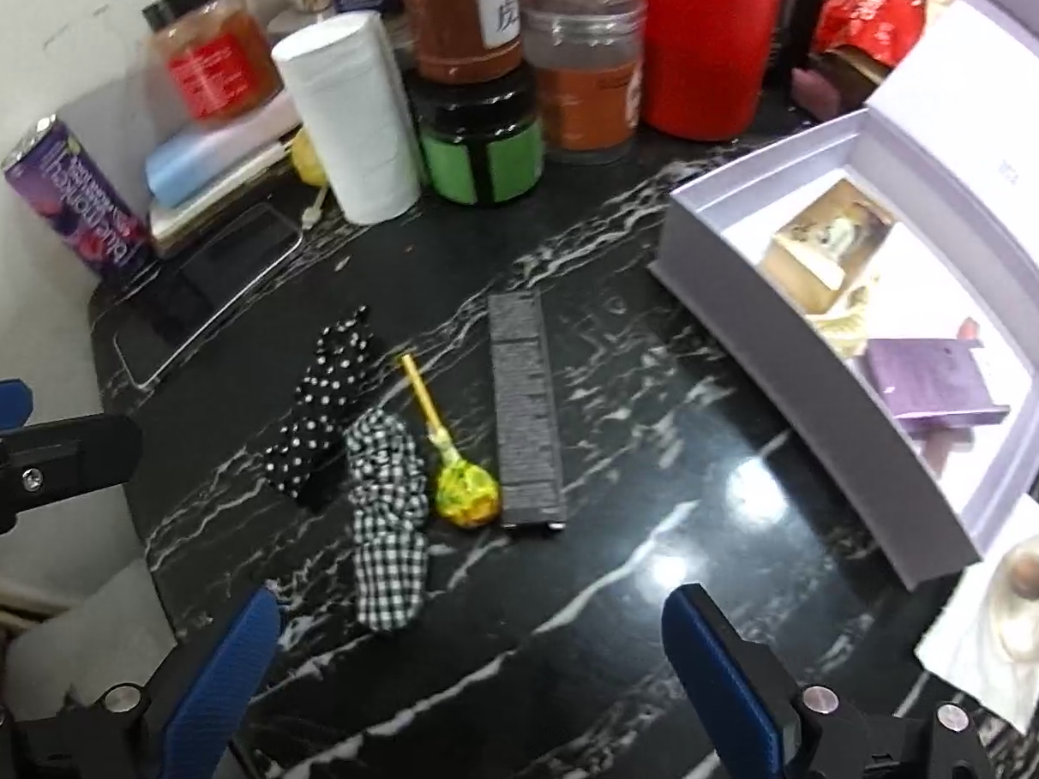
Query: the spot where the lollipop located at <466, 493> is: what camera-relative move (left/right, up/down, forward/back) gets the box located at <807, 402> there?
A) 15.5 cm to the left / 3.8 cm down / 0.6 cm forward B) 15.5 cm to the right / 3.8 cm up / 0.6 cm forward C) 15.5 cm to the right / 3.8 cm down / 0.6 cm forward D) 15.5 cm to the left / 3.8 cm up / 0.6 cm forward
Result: A
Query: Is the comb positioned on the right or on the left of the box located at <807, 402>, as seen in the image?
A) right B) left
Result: B
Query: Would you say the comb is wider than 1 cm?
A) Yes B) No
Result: A
